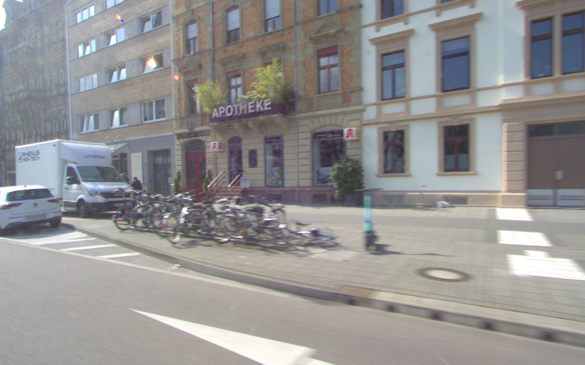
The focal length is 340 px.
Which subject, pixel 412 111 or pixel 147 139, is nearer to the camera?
pixel 412 111

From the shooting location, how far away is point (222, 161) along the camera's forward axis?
20833 millimetres

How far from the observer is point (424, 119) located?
14.8 m

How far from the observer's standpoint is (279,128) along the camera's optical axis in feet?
60.7

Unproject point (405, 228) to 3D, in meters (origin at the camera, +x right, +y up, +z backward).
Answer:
(3.28, -1.29, -9.92)

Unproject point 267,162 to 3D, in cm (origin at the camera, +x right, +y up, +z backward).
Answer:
(-181, 137, -2462)

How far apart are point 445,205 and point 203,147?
1374cm

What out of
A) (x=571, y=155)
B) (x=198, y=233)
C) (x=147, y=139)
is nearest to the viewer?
(x=198, y=233)

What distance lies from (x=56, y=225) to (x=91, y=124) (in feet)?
67.0

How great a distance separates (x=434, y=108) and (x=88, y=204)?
15.0 metres

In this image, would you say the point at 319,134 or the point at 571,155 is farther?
the point at 319,134

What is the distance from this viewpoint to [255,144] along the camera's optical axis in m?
19.3

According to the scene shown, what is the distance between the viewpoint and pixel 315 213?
14.1 metres

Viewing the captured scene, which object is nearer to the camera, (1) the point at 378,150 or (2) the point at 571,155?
(2) the point at 571,155

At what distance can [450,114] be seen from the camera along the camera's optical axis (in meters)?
14.2

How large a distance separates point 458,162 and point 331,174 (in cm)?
531

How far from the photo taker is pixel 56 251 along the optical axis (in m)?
7.82

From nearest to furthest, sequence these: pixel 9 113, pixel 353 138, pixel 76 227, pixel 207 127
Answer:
pixel 76 227
pixel 353 138
pixel 207 127
pixel 9 113

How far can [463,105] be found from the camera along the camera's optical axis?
46.4ft

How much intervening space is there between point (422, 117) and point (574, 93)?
16.5 feet

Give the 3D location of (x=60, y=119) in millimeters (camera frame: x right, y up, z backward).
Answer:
(-21156, 5507, -30161)

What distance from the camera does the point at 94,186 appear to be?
13767mm

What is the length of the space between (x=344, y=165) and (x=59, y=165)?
41.5 feet
